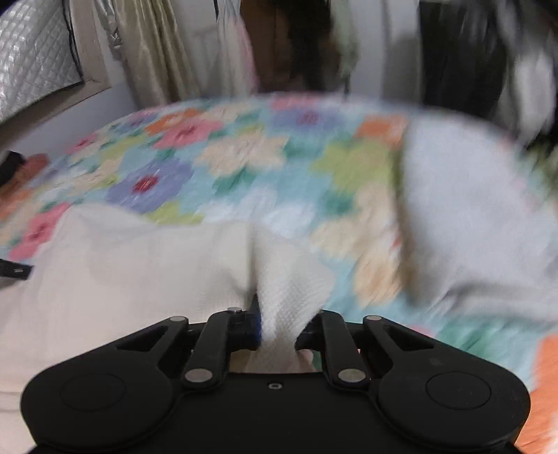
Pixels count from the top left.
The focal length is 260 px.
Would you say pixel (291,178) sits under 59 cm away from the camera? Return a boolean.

true

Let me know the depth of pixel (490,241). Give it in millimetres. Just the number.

159

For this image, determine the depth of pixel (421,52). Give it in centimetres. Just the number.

61.3

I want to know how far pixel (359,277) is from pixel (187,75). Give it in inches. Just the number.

58.9

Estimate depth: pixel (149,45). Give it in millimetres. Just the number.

922

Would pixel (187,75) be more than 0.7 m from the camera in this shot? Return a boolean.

true

